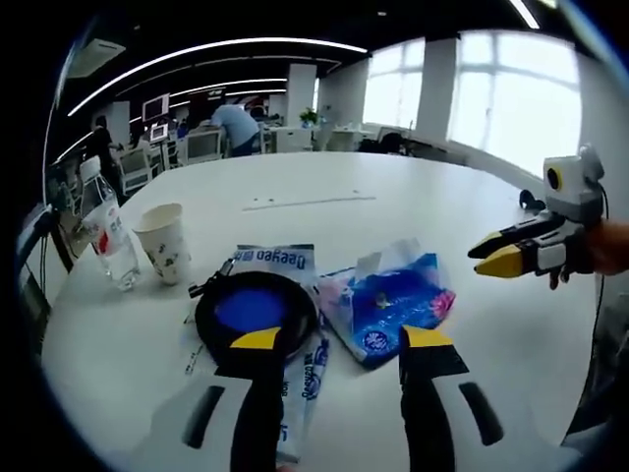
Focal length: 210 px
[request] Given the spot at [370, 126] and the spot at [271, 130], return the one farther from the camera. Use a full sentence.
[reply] When the spot at [370, 126] and the spot at [271, 130] are compared by camera distance, the farther is the spot at [370, 126].
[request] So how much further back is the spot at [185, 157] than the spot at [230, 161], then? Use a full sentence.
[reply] The front-to-back separation from the spot at [230, 161] back to the spot at [185, 157] is 1.01m.
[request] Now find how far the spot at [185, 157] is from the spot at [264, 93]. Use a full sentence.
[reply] As the crow flies, the spot at [264, 93] to the spot at [185, 157] is 4.31m.
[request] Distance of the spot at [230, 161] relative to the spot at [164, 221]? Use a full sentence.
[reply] Measured point to point, the spot at [164, 221] and the spot at [230, 161] are 0.66m apart.
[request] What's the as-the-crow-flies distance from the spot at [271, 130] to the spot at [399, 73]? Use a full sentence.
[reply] Between the spot at [271, 130] and the spot at [399, 73], the distance is 2.46m.
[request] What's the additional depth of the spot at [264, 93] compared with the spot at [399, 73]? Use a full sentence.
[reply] In this image, the spot at [264, 93] is behind the spot at [399, 73] by roughly 1.91m.
